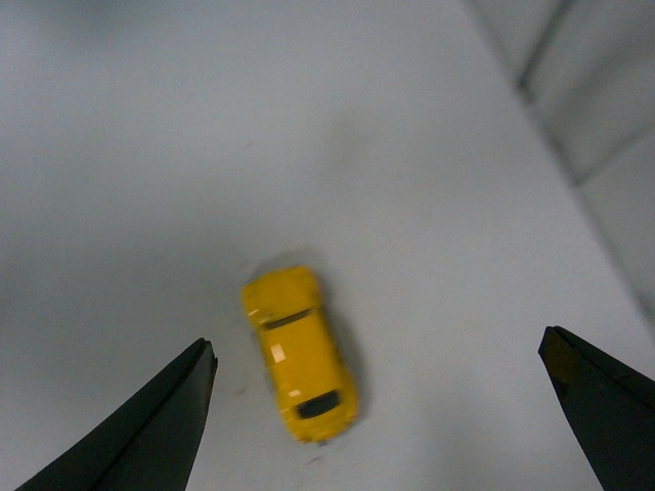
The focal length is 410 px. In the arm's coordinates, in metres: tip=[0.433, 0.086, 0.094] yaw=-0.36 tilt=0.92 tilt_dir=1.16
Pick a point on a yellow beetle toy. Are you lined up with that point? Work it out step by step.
Yellow beetle toy: at (299, 353)
Going straight down, the gripper lands at: (318, 387)
Gap right in the image ~ -0.012 m
Gap up in the image ~ 0.019 m
Image right, in the arm's axes = (cos(yaw), sin(yaw)) = (cos(-0.36), sin(-0.36)) = (0.936, -0.352)
Image up, in the arm's axes = (-sin(yaw), cos(yaw)) = (0.352, 0.936)
Move = gap right * image right + gap up * image up = -0.012 * (0.936, -0.352) + 0.019 * (0.352, 0.936) = (-0.005, 0.022) m
Target = tip + move = (0.433, 0.086) + (-0.005, 0.022) = (0.428, 0.108) m
Distance to move = sqrt((-0.005)**2 + 0.022**2) = 0.023 m
Lined up (within 0.02 m)? 0.023 >= 0.02, so no
